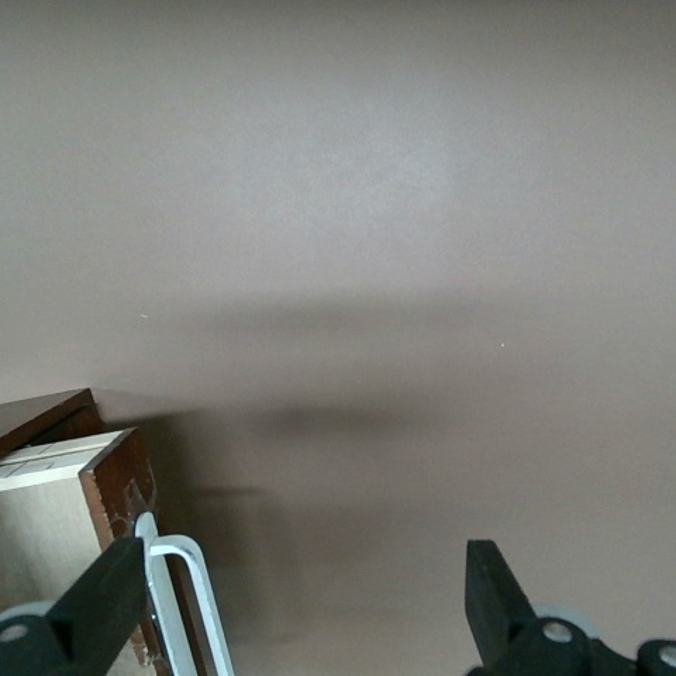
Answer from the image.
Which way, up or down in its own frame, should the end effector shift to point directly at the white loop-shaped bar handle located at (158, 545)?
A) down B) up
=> A)
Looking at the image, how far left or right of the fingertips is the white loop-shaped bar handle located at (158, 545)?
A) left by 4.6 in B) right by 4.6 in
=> A)
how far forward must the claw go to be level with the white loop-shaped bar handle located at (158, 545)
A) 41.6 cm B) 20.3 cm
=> B)
